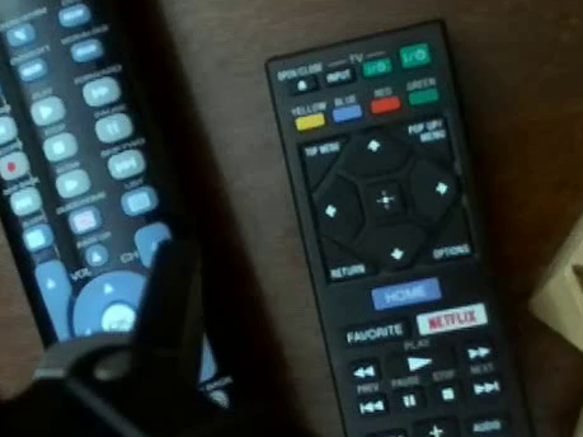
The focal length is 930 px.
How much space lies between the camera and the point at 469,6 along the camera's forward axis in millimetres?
236

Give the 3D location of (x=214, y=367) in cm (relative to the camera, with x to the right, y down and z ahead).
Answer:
(-1.9, 3.6, 23.1)

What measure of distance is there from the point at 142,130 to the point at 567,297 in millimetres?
109

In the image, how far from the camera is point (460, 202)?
223 mm

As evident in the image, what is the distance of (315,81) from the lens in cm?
22.4

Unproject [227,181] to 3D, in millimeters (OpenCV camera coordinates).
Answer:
(-17, -10, 251)

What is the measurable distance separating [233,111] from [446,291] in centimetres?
7.4

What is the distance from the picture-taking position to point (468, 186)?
0.730ft

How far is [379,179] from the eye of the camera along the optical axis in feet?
0.739

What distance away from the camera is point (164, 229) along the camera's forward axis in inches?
8.93

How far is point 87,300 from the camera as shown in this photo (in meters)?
0.230

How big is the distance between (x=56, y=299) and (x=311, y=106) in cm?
7.9

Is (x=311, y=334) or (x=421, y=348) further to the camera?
(x=311, y=334)

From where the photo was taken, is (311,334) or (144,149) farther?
(311,334)

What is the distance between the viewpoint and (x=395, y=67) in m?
0.222

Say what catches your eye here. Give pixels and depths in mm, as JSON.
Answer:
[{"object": "black remote", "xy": [395, 234], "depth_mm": 225}, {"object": "larger remote", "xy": [59, 144], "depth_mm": 227}]

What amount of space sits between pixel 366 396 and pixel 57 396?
0.125 meters

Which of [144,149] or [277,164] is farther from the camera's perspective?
[277,164]
